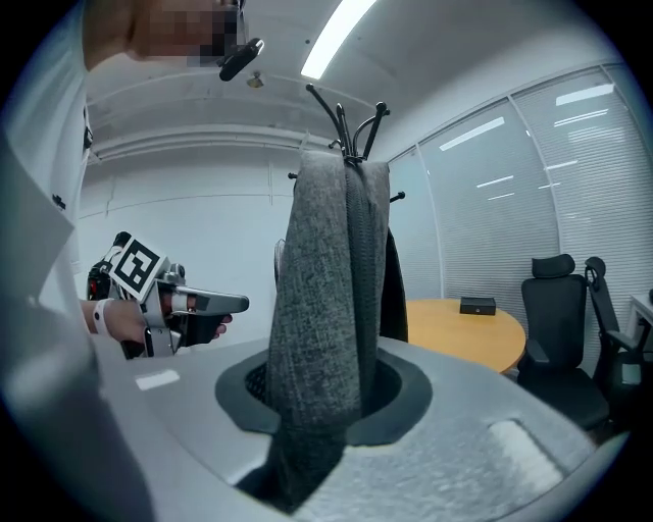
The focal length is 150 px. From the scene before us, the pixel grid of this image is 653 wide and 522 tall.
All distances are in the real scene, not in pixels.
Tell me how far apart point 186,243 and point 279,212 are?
1.20m

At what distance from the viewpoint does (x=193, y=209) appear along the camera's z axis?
4.791 feet

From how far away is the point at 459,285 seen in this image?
114.0 centimetres

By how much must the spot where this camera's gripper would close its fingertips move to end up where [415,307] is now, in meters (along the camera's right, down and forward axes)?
(0.713, 0.350, 0.998)

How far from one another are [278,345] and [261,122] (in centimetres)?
247.1

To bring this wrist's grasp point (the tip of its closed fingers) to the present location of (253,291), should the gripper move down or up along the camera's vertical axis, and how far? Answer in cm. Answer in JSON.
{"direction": "down", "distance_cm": 36.1}

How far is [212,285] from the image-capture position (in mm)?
1545

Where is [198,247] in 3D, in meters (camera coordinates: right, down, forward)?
(-1.502, -0.115, 1.490)

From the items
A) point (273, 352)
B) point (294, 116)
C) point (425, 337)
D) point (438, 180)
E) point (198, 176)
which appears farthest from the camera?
point (294, 116)

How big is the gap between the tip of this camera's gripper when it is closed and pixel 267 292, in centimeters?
190.6

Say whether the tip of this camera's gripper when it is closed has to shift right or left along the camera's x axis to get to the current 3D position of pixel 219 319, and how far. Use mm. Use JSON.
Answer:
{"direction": "left", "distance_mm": 147}

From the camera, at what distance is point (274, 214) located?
190.0 centimetres

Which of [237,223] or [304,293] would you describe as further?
[237,223]

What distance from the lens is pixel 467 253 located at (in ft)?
3.47

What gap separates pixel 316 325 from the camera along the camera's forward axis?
6.7cm

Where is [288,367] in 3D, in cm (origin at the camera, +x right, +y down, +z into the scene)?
(-1.9, 5.3, 6.4)

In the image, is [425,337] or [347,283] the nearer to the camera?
[347,283]

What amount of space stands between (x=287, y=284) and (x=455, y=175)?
167.3cm

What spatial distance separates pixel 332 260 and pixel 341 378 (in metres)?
0.06

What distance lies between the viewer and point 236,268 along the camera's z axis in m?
1.68

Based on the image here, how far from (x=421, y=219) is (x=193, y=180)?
2.69 metres

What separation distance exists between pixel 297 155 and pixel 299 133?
0.56 m

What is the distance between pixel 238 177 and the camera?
1.70 metres

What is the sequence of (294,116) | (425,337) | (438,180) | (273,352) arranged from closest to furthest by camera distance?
(273,352) < (425,337) < (438,180) < (294,116)

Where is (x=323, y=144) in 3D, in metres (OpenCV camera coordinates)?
(-0.044, -1.425, 1.693)

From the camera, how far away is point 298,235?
0.249ft

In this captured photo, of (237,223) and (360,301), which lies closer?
(360,301)
